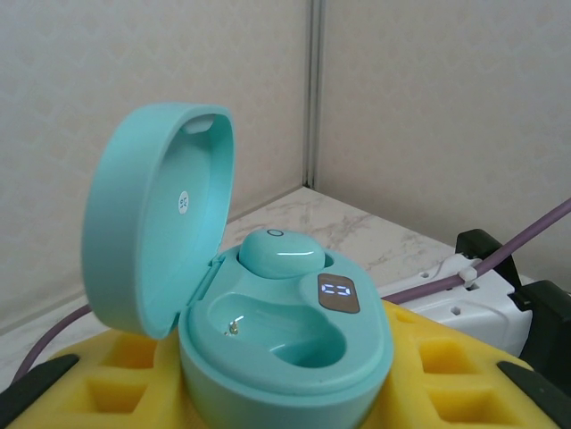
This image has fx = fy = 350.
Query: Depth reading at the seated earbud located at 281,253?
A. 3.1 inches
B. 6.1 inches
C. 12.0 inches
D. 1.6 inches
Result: A
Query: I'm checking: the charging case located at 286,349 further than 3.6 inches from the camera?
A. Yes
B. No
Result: B
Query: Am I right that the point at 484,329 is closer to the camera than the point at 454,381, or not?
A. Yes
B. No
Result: B
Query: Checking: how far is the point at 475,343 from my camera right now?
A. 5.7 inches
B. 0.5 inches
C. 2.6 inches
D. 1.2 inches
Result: C
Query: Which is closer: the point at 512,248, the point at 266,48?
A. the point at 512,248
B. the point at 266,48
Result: A
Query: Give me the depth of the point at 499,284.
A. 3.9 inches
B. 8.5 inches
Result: B
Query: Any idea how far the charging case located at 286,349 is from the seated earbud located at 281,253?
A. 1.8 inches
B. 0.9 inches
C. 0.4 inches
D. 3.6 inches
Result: B
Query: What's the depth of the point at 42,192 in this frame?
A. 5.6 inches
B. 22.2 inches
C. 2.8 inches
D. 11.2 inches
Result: B
